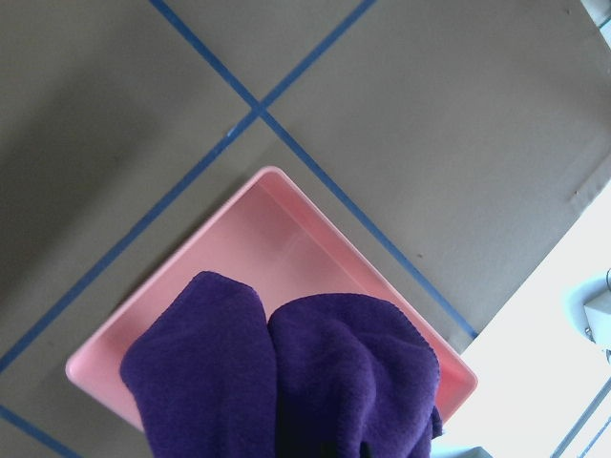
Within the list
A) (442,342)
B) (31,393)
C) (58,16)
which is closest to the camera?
(58,16)

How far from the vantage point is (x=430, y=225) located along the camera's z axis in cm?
51.7

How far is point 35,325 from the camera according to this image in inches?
16.33

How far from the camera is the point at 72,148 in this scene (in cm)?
40.9

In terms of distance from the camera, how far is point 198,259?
17.59 inches

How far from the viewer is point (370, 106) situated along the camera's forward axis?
483 mm

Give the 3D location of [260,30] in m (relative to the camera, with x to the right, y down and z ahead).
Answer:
(-0.046, -0.199, 0.443)

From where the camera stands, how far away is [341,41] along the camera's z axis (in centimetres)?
46.7

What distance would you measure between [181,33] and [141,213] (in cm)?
17.8

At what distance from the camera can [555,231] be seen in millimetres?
566

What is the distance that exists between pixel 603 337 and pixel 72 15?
29.04 inches

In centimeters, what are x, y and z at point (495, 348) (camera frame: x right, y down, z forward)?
(24.2, 15.4, 55.9)

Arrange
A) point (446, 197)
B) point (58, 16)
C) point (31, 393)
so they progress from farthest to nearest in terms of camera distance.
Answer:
point (446, 197) → point (31, 393) → point (58, 16)

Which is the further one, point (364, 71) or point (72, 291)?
point (364, 71)

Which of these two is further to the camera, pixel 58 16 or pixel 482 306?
pixel 482 306

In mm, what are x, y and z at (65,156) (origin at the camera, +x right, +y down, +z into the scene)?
(-223, -66, 408)

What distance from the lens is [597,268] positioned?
0.593 metres

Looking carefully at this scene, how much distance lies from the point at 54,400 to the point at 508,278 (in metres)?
0.525

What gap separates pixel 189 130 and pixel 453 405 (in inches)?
16.43

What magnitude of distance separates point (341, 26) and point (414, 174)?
0.589 ft

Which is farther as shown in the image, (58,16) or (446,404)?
(446,404)

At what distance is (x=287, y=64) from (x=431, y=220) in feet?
0.783

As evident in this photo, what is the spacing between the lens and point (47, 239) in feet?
1.348
